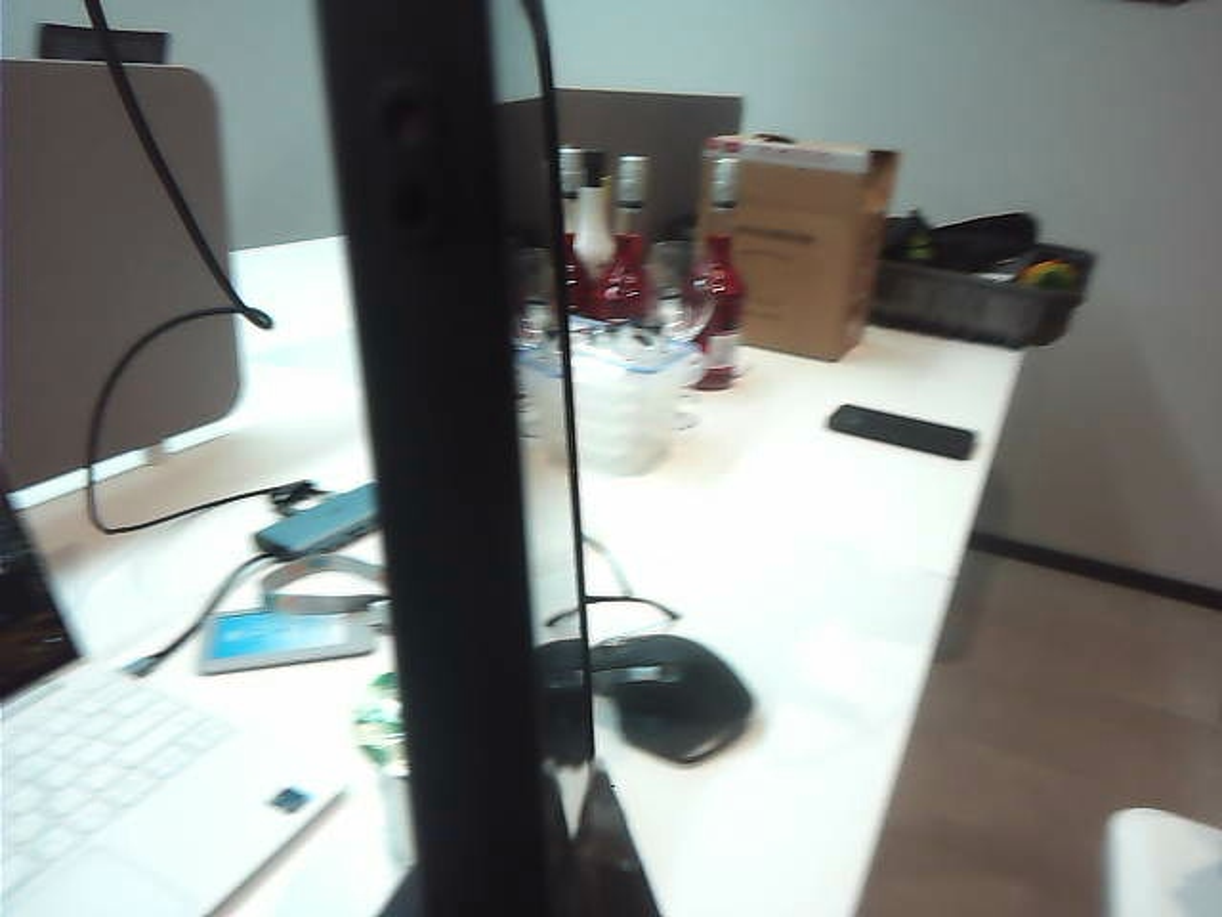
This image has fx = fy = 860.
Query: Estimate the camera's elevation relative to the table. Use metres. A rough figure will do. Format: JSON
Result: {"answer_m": 0.36}
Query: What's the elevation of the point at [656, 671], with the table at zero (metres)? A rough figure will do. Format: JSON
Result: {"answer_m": 0.04}
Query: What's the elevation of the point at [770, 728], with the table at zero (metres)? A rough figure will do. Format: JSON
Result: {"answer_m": 0.00}
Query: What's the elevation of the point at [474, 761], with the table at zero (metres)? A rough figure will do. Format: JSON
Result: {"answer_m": 0.31}
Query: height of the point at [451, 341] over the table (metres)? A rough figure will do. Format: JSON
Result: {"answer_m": 0.34}
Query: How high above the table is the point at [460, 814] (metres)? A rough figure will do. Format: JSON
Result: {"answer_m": 0.30}
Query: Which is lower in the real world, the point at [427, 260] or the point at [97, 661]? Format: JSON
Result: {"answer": "point at [97, 661]"}
